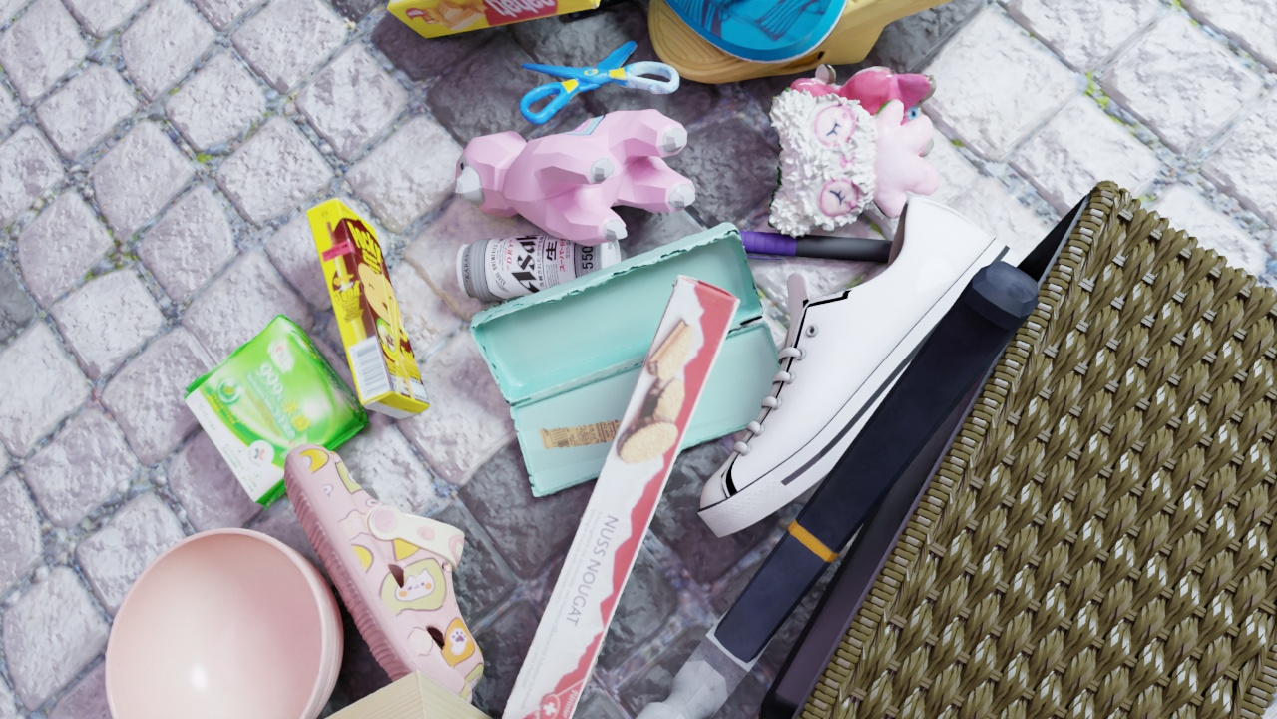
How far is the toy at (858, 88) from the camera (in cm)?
60.9
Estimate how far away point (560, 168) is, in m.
0.584
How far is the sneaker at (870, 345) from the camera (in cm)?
55.2
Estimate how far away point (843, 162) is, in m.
0.561
